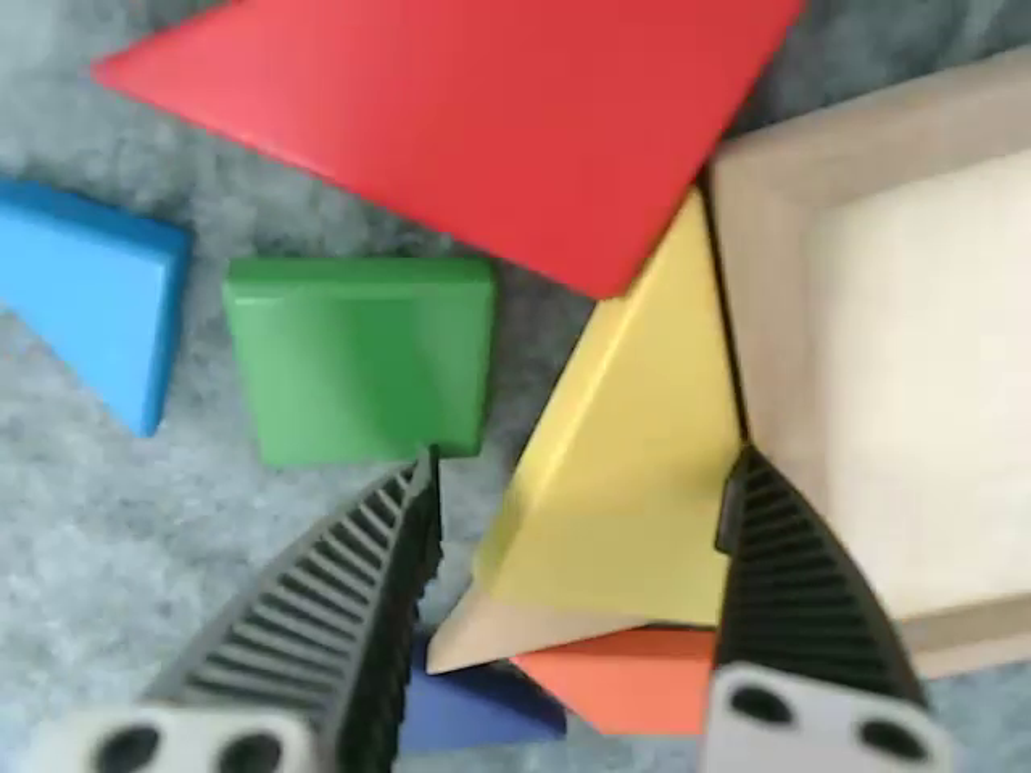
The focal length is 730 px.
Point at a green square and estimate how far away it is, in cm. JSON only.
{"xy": [363, 355], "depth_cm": 10.4}
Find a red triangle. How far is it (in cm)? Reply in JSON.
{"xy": [542, 129], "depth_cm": 8.1}
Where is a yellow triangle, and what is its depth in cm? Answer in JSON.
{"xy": [603, 527], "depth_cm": 12.3}
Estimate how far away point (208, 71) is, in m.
0.076
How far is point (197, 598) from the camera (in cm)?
14.5
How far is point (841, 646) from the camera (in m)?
0.083
